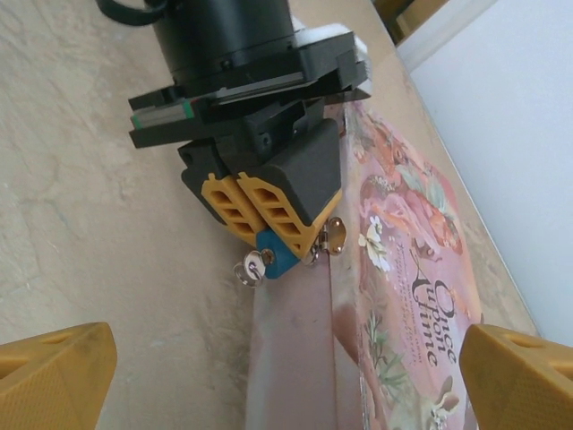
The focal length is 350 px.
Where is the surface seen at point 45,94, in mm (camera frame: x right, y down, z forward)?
(-164, -81, 240)

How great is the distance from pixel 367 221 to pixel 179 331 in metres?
0.14

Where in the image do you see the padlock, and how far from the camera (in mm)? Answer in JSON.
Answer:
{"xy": [278, 262], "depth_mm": 177}

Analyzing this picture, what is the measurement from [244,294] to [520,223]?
55.5 cm

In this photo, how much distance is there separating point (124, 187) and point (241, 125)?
0.15 metres

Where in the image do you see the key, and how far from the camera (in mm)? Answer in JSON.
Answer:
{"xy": [248, 268], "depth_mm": 165}

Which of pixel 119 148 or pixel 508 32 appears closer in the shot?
pixel 119 148

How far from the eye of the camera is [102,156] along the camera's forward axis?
0.807 feet

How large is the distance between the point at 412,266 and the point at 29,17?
0.33 m

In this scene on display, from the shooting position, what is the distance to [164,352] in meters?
0.22

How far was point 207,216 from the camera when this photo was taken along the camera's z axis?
10.83 inches

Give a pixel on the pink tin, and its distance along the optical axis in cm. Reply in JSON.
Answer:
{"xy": [404, 269], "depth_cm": 23.2}

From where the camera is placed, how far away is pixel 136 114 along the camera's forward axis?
15.8cm

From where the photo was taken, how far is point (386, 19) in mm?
746

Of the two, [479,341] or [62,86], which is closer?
[479,341]

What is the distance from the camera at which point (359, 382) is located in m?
0.16

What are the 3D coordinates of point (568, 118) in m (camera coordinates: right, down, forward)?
(0.439, -0.145, 0.540)

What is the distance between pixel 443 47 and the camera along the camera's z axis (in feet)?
2.20

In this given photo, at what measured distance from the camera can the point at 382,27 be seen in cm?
65.3

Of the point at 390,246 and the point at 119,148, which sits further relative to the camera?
the point at 119,148
